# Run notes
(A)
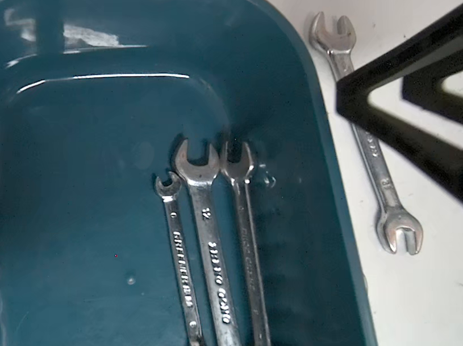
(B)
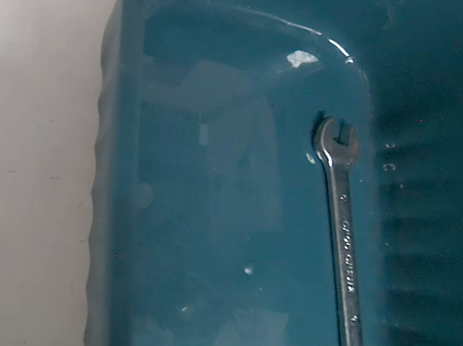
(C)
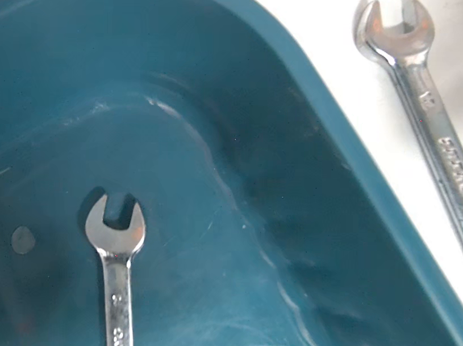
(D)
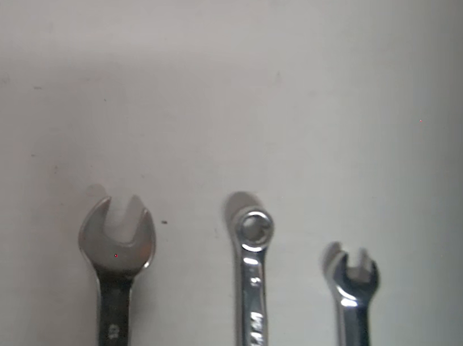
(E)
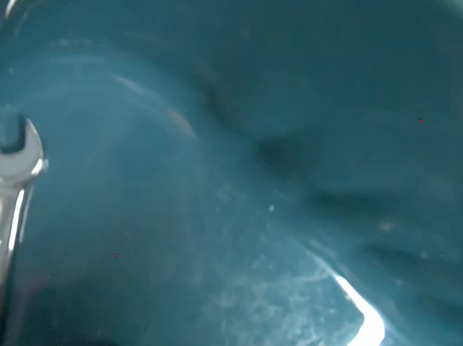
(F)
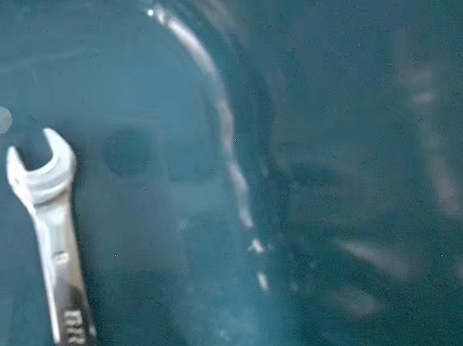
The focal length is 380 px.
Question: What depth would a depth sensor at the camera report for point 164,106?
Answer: Estimated at 3.6 inches.

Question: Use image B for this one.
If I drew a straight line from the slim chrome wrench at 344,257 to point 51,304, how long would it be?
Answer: They're about 5.0 inches apart.

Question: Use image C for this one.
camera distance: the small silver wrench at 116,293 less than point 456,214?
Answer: Yes.

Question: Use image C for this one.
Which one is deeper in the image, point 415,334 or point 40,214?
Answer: point 40,214

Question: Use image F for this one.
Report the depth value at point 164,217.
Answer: I'd say 3.6 inches.

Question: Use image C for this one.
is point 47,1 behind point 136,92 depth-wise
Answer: No.

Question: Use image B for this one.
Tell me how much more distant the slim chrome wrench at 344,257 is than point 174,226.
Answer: That's about 1.7 inches.

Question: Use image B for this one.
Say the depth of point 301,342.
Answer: About 6.8 inches from the camera.

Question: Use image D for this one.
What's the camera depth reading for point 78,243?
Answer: It's roughly 4.4 inches from the lens.

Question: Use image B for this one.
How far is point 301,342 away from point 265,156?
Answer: Best guess: 2.9 inches.

